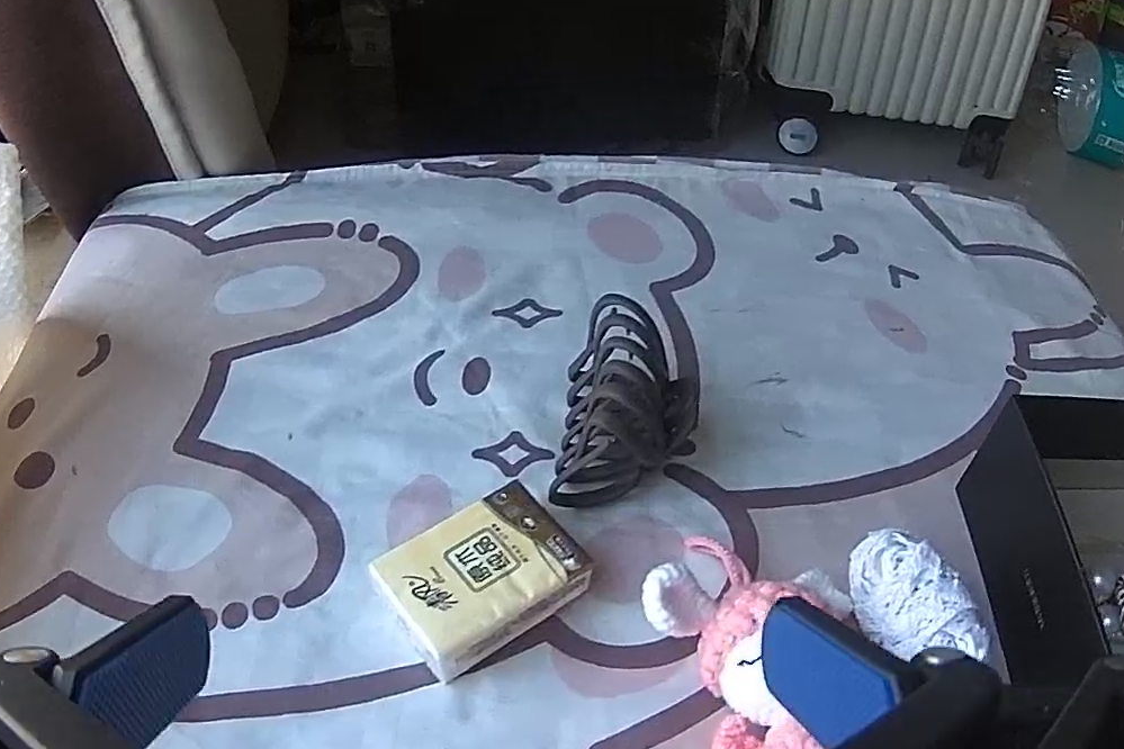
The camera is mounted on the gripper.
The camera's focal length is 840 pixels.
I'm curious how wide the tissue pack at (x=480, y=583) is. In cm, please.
The tissue pack at (x=480, y=583): about 7 centimetres.
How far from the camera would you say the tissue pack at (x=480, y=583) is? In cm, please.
32 centimetres or so.
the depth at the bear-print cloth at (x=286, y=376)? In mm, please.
About 437 millimetres.
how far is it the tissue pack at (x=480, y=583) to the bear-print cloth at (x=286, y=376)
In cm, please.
Around 18 centimetres, point to point.
